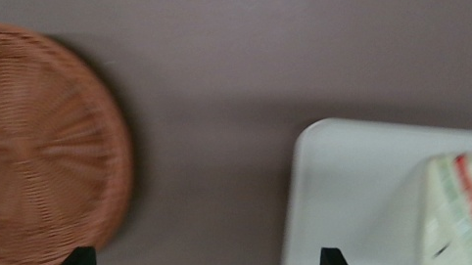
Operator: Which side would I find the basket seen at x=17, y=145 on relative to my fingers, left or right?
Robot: left
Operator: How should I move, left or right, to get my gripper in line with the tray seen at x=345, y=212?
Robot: right
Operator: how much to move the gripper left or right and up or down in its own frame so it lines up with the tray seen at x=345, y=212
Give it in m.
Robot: right by 0.139; down by 0.092
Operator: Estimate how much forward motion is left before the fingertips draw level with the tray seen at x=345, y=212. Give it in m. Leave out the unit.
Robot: 0.273
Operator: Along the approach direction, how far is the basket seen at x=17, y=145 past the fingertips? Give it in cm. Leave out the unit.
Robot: 31.0
